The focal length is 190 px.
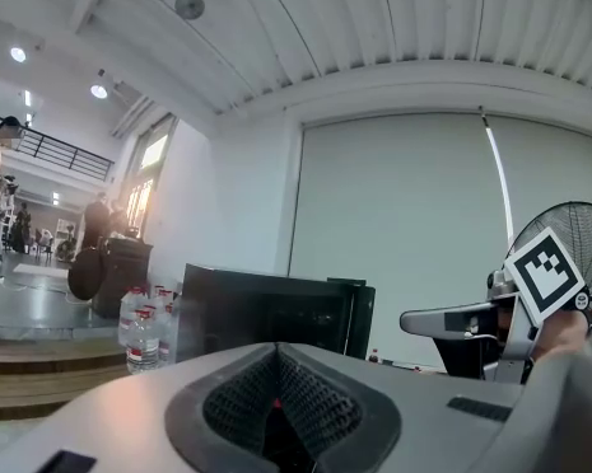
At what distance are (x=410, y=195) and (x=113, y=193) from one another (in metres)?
5.70

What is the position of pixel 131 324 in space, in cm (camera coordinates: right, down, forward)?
(-145.4, 77.6, 125.3)

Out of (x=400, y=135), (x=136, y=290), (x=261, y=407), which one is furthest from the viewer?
(x=400, y=135)

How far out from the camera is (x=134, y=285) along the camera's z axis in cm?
186.9

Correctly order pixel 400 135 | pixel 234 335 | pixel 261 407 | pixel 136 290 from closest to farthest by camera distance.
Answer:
1. pixel 261 407
2. pixel 234 335
3. pixel 136 290
4. pixel 400 135

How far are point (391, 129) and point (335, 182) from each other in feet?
2.87

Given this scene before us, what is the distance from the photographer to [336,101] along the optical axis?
194.7 centimetres

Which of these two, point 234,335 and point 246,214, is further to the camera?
point 246,214

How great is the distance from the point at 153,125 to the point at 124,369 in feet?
16.27

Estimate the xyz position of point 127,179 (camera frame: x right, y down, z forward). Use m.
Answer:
(-4.170, -1.527, 3.753)

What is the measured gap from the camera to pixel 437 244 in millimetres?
1463

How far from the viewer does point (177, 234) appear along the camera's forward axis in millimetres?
2371

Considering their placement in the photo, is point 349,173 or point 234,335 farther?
point 349,173

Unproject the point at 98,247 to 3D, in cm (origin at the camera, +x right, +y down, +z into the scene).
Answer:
(-261.4, 9.3, 181.5)

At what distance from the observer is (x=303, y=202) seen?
202.2cm

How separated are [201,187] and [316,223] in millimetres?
1624

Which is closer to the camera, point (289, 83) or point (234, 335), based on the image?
point (234, 335)

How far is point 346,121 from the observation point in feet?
6.81

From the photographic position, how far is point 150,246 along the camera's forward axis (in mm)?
2098

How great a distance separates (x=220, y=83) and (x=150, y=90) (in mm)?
856

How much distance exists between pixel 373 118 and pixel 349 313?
7.300 ft

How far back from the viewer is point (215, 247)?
204.2 centimetres

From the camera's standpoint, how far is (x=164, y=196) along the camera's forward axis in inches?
107.57
